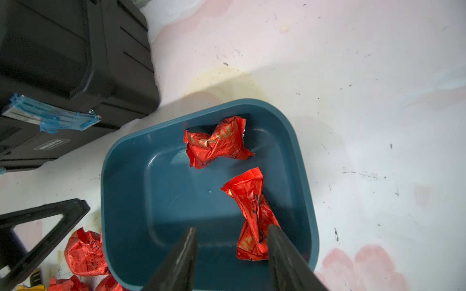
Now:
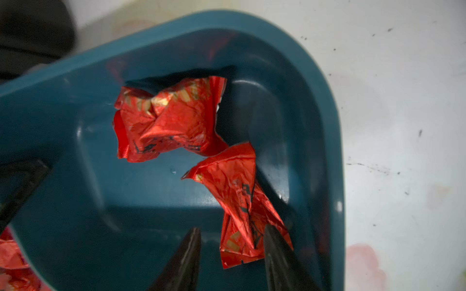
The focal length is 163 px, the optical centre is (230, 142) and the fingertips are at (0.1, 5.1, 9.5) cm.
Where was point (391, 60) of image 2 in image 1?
[355, 101]
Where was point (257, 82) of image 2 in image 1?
[266, 130]
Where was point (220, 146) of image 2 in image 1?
[248, 154]
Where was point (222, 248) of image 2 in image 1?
[239, 246]
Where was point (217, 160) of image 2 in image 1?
[240, 180]
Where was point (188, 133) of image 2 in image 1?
[229, 152]
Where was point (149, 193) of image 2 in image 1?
[190, 210]
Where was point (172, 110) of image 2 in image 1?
[219, 143]
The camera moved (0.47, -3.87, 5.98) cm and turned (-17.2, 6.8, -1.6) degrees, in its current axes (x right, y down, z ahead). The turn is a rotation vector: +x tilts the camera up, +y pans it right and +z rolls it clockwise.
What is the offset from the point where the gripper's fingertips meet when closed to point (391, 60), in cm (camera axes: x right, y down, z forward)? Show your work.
In image 1: (355, 101)
Lens distortion: small
With the camera's turn undone = (355, 101) rotated by (17.2, -6.8, 1.6) degrees = (341, 53)
Disparity in x = 341 - 391 = -50 px
Pixels from centre = 341 - 230 = 111 px
Depth = (focal length · move right - pixels from centre · move ahead) / disparity = (163 · 0.47 - 111 · 5.98) / (-50) = (76.61 - 663.78) / (-50) = -587.17 / (-50) = 11.7 cm
Right of the camera ≈ 11.6 cm
Down from the camera ≈ -5.5 cm
Offset = (right, down, depth) - fingertips = (11.6, -5.5, 11.7) - (0.1, 5.1, 9.5) = (11.5, -10.6, 2.2) cm
Between the fingers? no
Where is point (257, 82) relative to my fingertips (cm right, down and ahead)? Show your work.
In image 1: (266, 130)
Lens distortion: small
With the camera's turn undone = (266, 130) rotated by (17.2, -6.8, 1.6) degrees = (249, 80)
Disparity in x = 249 - 257 = -8 px, too small to triangulate
Depth by eye ≈ 13.1 cm
Right of the camera ≈ 2.2 cm
Down from the camera ≈ -4.5 cm
Offset = (right, down, depth) - fingertips = (2.2, -4.5, 13.1) - (0.1, 5.1, 9.5) = (2.1, -9.6, 3.6) cm
Between the fingers? no
